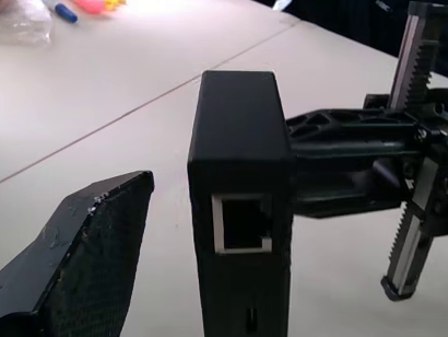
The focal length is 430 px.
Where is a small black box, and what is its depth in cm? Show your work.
Position in the image: (242, 160)
Edge pixels: (192, 217), (292, 217)
Size in pixels = 292 - 192 = 100 px
True size ≈ 2.2 cm
Depth = focal length · true size / size in pixels = 430 · 2.2 / 100 = 9.5 cm
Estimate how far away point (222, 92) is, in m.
0.124
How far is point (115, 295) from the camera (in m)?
0.079
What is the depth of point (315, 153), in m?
0.128
